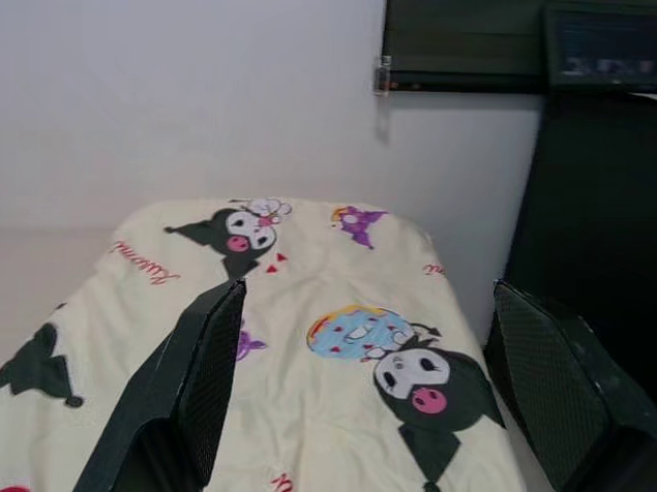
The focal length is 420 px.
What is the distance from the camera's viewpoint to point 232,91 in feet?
2.829

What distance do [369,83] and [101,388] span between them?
0.725 metres

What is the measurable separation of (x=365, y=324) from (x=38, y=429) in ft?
1.347

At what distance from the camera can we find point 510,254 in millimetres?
1072

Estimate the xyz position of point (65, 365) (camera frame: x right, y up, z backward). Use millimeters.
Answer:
(-331, -150, -533)

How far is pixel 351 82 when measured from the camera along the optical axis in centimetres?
87.4

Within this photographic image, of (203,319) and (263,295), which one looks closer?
(203,319)

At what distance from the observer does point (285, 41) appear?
0.834 meters

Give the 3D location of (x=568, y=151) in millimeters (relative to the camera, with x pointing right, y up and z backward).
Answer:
(498, 197, -875)

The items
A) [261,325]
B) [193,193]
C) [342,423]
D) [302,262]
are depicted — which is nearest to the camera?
[342,423]

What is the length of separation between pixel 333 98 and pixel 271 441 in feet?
2.223

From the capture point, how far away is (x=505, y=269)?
1099mm

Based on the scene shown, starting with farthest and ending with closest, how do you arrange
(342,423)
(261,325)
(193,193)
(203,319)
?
1. (193,193)
2. (261,325)
3. (342,423)
4. (203,319)

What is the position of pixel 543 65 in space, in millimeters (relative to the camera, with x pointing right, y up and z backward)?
(456, 383, -892)

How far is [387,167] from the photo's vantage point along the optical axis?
3.157 ft

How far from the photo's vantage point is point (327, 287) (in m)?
0.721

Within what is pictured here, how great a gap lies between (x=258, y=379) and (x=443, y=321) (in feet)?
0.951

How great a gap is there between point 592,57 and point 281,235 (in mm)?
737

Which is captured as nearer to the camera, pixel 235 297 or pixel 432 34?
pixel 235 297

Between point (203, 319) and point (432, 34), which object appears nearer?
point (203, 319)

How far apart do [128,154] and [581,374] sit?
38.31 inches

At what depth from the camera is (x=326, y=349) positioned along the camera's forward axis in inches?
22.91

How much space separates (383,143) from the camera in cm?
93.5
